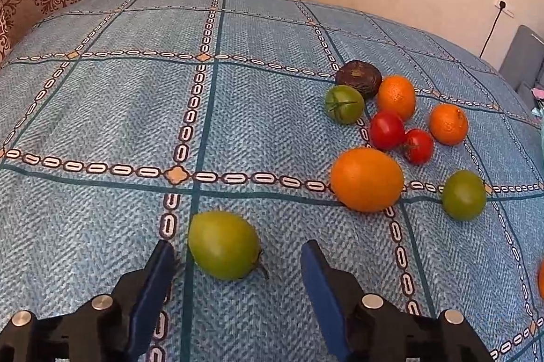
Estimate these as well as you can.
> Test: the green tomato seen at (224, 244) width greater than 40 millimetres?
No.
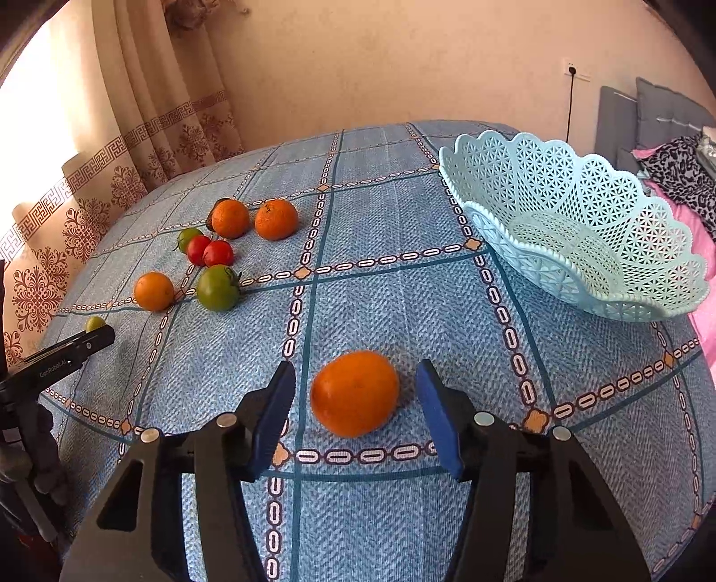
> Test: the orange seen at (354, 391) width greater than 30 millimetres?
Yes.
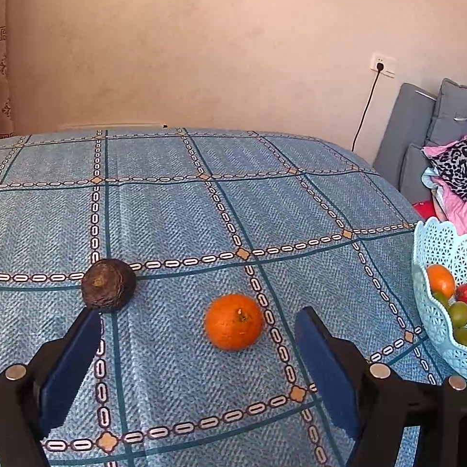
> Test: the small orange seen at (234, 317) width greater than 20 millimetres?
Yes.
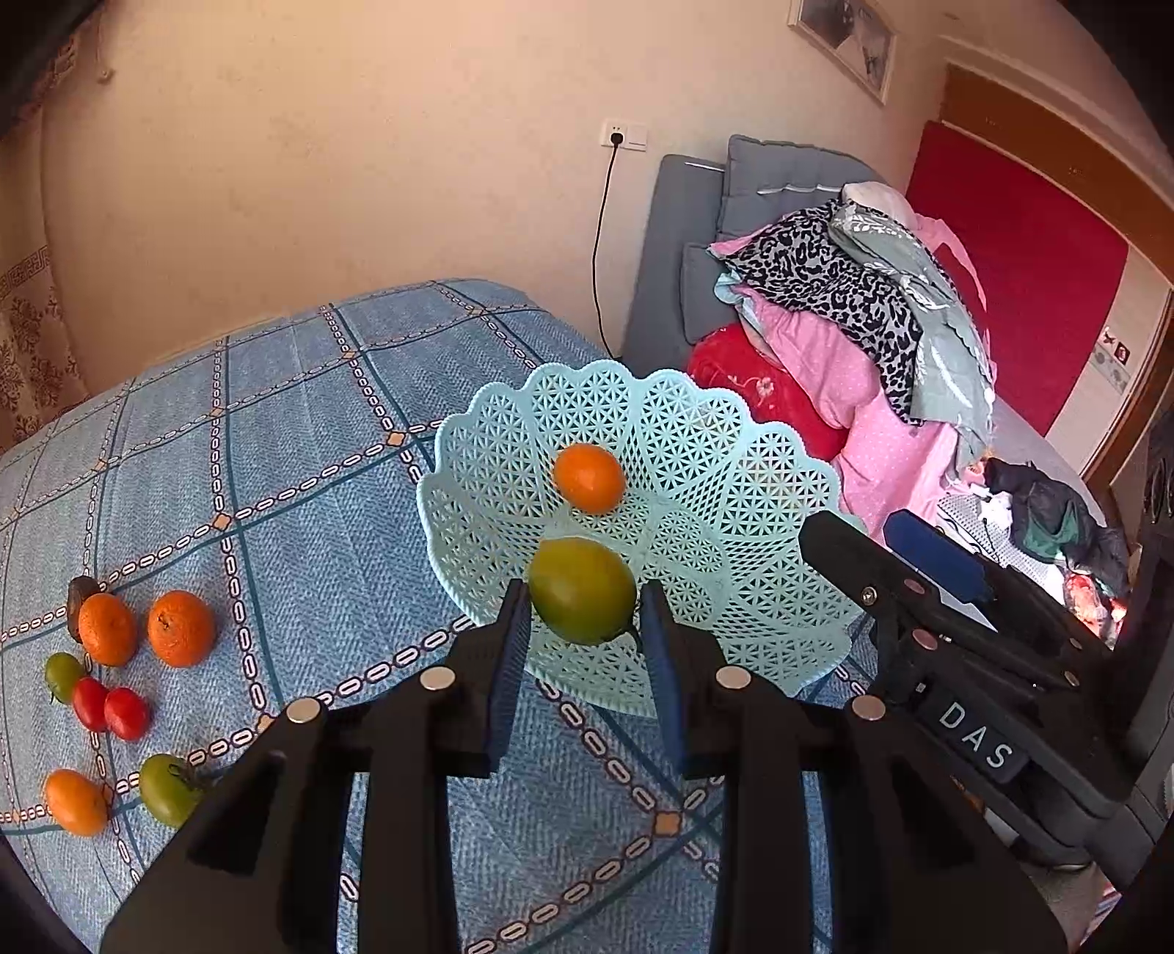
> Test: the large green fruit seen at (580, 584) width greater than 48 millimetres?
No.
